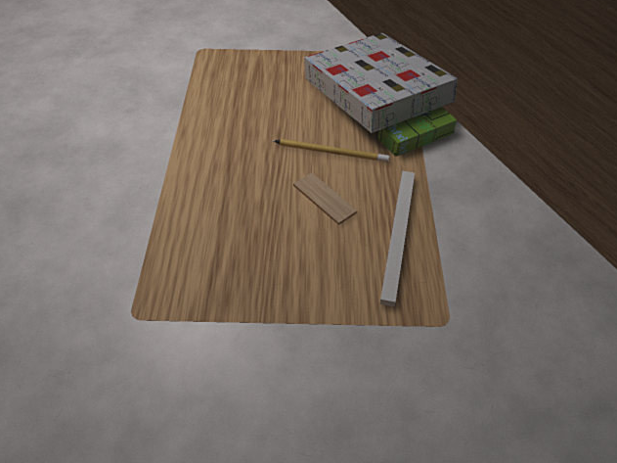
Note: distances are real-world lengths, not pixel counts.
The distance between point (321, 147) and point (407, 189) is 12.2 cm.
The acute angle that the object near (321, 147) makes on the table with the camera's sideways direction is 12 deg.
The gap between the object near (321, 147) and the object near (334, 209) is 4.0 cm.
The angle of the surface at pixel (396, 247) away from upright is 90 deg.
